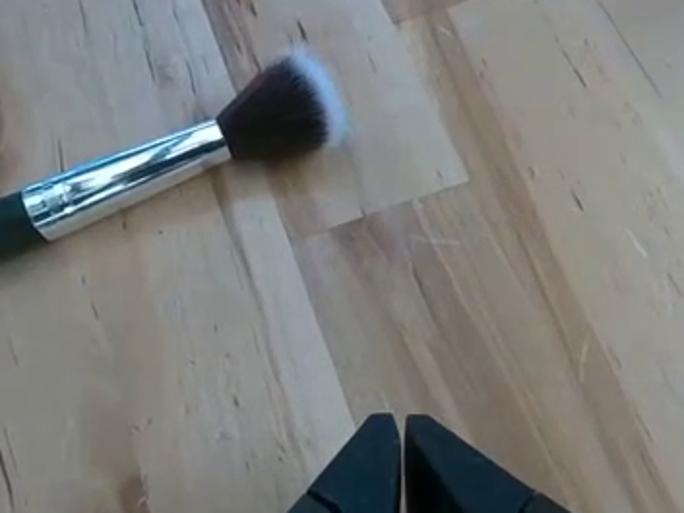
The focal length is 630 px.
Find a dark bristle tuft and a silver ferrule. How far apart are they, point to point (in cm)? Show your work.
Dark bristle tuft: at (283, 117), depth ≈ 13.8 cm
Silver ferrule: at (86, 194), depth ≈ 13.8 cm
Difference across the image ≈ 4.7 cm
Depth difference = 13.8 - 13.8 = 0.0 cm
Distance = √(difference across the image² + depth difference²) = √(4.7² + 0.0²) = 4.7 cm
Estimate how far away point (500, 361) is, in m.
0.128
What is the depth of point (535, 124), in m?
0.146
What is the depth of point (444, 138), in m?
0.146
